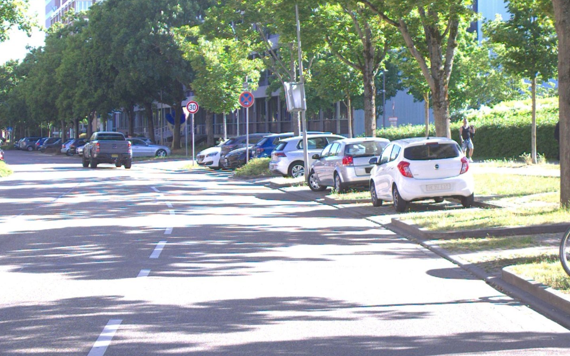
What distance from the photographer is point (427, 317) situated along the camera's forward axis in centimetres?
1209

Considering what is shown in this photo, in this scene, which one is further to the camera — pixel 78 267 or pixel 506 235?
pixel 506 235

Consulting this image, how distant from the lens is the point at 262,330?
11.0 meters

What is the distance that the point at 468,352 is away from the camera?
10.0 meters

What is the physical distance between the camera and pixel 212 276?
15.2 meters

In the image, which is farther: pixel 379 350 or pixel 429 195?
pixel 429 195

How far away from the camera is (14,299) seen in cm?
1332

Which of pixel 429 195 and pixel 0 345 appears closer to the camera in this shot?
pixel 0 345

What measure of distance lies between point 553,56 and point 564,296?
29.6 metres

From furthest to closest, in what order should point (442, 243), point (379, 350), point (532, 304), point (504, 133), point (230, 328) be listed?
point (504, 133) > point (442, 243) > point (532, 304) > point (230, 328) > point (379, 350)

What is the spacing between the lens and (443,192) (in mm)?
27402

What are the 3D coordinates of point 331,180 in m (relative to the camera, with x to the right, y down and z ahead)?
(1.31, 0.06, 38.63)

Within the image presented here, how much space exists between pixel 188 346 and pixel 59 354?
946mm

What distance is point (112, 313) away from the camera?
1192 centimetres

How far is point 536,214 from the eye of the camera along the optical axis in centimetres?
2342

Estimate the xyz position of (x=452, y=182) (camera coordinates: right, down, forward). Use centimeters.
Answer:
(336, 10, 2763)

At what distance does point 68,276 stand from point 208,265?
1849mm

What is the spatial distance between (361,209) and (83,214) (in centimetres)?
603

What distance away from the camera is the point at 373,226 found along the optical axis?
24.2 meters

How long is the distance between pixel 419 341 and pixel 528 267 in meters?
4.71

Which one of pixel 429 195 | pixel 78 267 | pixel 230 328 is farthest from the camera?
pixel 429 195

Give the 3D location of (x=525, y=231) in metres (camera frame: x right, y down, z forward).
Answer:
(3.54, 0.78, 20.27)

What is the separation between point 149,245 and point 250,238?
1.81 m
